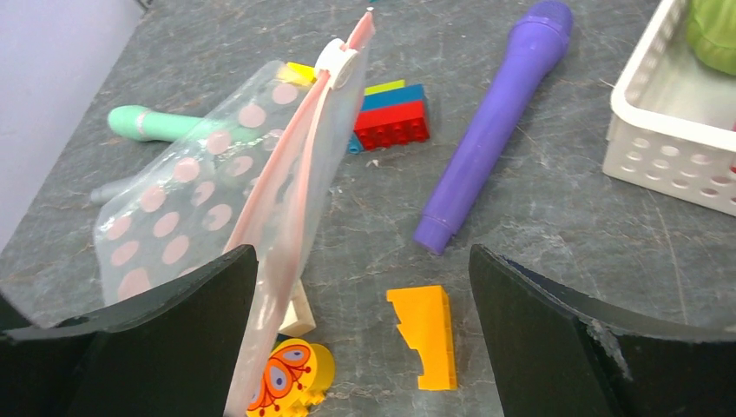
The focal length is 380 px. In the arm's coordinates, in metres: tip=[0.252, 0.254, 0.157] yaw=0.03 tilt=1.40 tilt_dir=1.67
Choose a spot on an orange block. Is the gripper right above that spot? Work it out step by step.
Orange block: pixel (425, 334)
Going straight down, the gripper lands at: (425, 315)
Error right in the image ≈ -0.001 m
Error up in the image ≈ -0.012 m
Image right, in the arm's axes = (cos(yaw), sin(yaw)) = (cos(0.03), sin(0.03)) = (1.000, 0.030)
Image up, in the arm's axes = (-sin(yaw), cos(yaw)) = (-0.030, 1.000)
Move = error right × image right + error up × image up = -0.001 × (1.000, 0.030) + (-0.012) × (-0.030, 1.000) = (-0.001, -0.012) m
Target = tip + move = (0.252, 0.254) + (-0.001, -0.012) = (0.251, 0.242) m
Length of the move = √((-0.001)² + (-0.012)²) = 0.012 m
Lined up (within 0.02 m)? 0.012 < 0.02, so yes
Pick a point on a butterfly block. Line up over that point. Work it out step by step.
Butterfly block: pixel (291, 377)
Going straight down, the gripper lands at: (425, 315)
Error right in the image ≈ -0.097 m
Error up in the image ≈ -0.035 m
Image right, in the arm's axes = (cos(yaw), sin(yaw)) = (cos(0.03), sin(0.03)) = (1.000, 0.030)
Image up, in the arm's axes = (-sin(yaw), cos(yaw)) = (-0.030, 1.000)
Move = error right × image right + error up × image up = -0.097 × (1.000, 0.030) + (-0.035) × (-0.030, 1.000) = (-0.096, -0.038) m
Target = tip + move = (0.252, 0.254) + (-0.096, -0.038) = (0.156, 0.216) m
Length of the move = √((-0.096)² + (-0.038)²) = 0.103 m
Lined up before the move (within 0.02 m)? 0.103 ≥ 0.02, so no
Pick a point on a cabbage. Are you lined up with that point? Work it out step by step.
Cabbage: pixel (715, 31)
Going straight down, the gripper lands at: (425, 315)
Error right in the image ≈ 0.207 m
Error up in the image ≈ 0.161 m
Image right, in the arm's axes = (cos(yaw), sin(yaw)) = (cos(0.03), sin(0.03)) = (1.000, 0.030)
Image up, in the arm's axes = (-sin(yaw), cos(yaw)) = (-0.030, 1.000)
Move = error right × image right + error up × image up = 0.207 × (1.000, 0.030) + 0.161 × (-0.030, 1.000) = (0.202, 0.167) m
Target = tip + move = (0.252, 0.254) + (0.202, 0.167) = (0.454, 0.421) m
Length of the move = √(0.202² + 0.167²) = 0.262 m
Lined up (within 0.02 m)? 0.262 ≥ 0.02, so no
